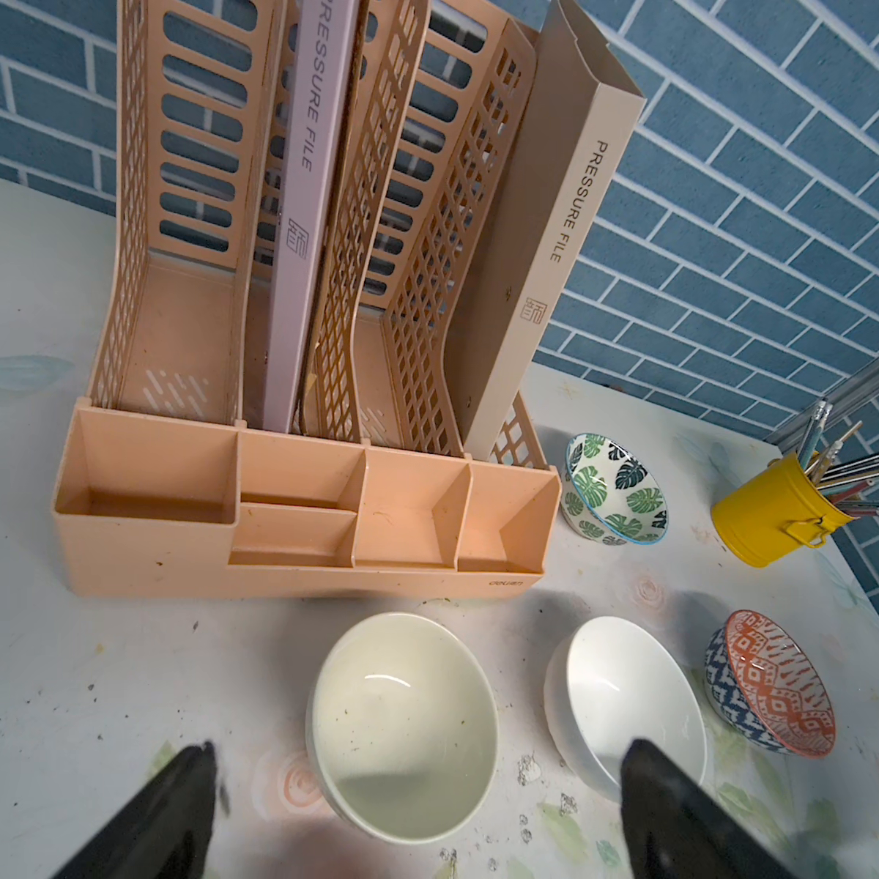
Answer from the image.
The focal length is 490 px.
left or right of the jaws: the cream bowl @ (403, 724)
I'd say left.
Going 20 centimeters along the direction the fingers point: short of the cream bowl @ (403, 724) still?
No.
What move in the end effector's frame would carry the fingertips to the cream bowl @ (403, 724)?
Move the gripper 1.1 centimeters to the left, 20.4 centimeters down and 15.5 centimeters forward.
